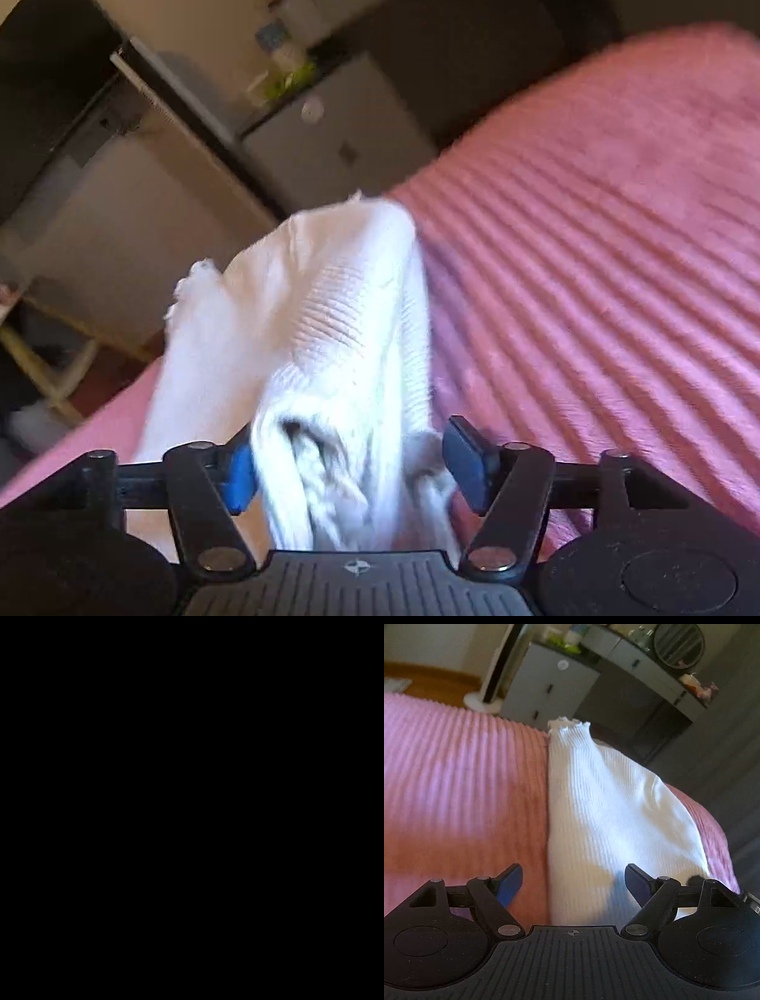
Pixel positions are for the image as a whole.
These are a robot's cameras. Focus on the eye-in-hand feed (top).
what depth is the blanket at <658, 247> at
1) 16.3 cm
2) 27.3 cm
1) 16.3 cm

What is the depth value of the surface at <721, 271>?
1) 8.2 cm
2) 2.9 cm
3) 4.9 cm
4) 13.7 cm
4) 13.7 cm

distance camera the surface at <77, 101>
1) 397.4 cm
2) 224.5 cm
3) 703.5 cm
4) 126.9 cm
4) 126.9 cm

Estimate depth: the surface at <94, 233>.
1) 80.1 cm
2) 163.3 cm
2) 163.3 cm

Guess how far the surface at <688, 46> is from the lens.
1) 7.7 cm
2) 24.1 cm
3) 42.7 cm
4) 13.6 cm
2) 24.1 cm

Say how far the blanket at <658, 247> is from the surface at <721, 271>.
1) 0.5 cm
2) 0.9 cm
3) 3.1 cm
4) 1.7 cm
3) 3.1 cm

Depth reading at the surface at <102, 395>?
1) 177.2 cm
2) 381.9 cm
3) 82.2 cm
1) 177.2 cm

